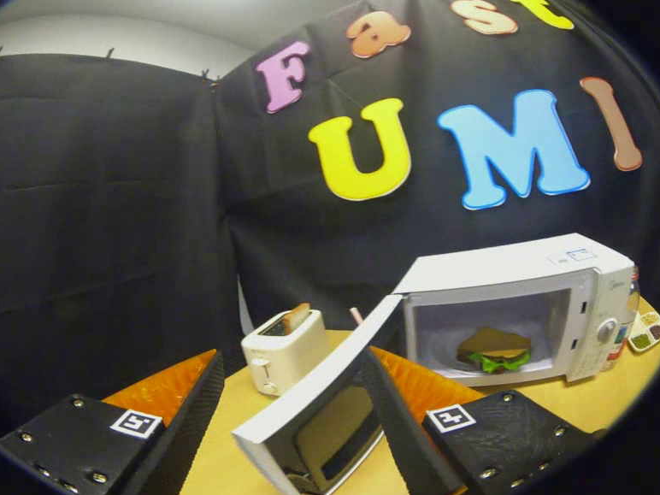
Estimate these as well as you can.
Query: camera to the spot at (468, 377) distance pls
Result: around 39.5 cm
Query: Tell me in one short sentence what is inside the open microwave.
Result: A sandwich with green lettuce is inside the microwave.
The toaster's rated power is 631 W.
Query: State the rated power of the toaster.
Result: 631 W
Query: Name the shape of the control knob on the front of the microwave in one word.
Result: Round
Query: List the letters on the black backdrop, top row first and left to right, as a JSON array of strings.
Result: ["F", "a", "s", "t", "U", "M", "I"]
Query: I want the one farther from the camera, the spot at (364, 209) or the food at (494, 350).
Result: the spot at (364, 209)
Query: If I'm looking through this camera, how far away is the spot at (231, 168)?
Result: around 104.8 cm
